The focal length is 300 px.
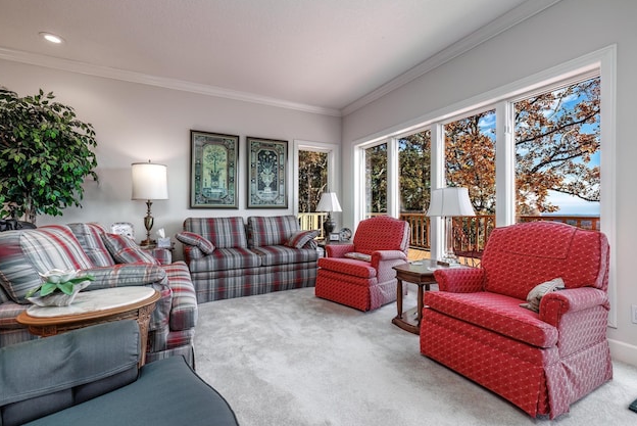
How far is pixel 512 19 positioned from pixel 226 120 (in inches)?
141

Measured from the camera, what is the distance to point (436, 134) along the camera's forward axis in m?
3.63

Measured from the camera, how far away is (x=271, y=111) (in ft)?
15.7

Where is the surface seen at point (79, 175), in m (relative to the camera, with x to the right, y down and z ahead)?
(-2.49, -0.39, 3.14)

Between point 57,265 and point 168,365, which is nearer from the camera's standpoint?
point 168,365

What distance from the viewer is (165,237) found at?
3.94 meters

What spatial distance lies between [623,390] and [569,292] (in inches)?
29.1

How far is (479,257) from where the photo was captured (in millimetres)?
3306

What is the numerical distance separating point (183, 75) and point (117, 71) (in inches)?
29.7

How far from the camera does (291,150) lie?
4.96 metres

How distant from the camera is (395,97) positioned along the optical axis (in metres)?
4.16

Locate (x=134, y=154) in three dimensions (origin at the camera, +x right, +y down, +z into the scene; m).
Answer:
(-2.39, -0.75, 3.91)

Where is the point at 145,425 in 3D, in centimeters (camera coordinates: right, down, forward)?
(-48, 58, 84)

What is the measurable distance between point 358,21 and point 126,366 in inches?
120

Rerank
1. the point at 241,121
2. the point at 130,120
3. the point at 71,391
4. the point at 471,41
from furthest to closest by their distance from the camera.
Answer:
the point at 241,121 → the point at 130,120 → the point at 471,41 → the point at 71,391

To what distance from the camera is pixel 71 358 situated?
95 cm

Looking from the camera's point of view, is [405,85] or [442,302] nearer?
[442,302]

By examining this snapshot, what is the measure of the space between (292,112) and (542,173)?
11.7ft

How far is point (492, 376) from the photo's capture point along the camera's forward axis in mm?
1674

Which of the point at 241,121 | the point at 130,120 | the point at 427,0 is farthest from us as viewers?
the point at 241,121

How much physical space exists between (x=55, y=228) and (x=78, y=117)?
2.37 metres

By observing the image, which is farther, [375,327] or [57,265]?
[375,327]

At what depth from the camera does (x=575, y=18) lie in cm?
232
